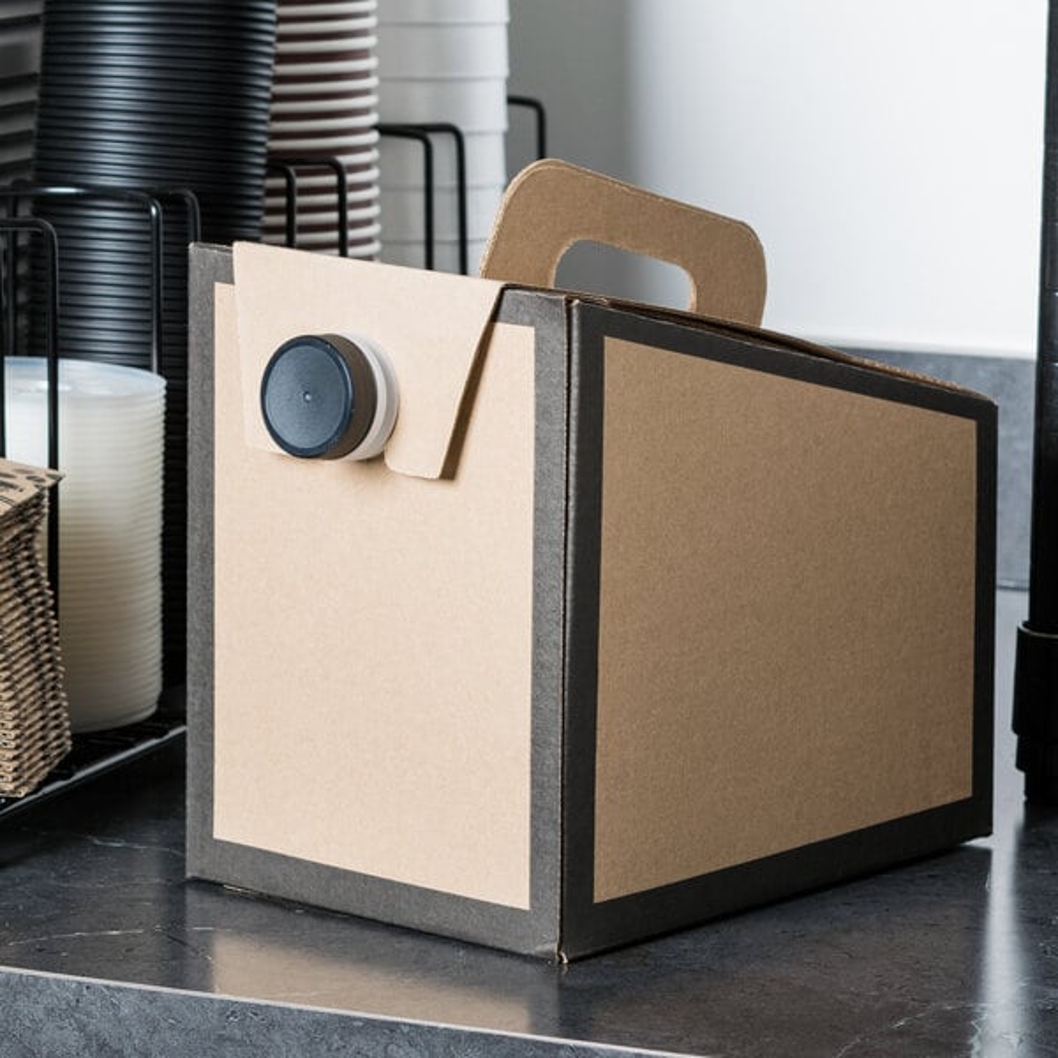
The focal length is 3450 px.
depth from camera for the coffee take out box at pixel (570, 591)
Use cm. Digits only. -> 102.2
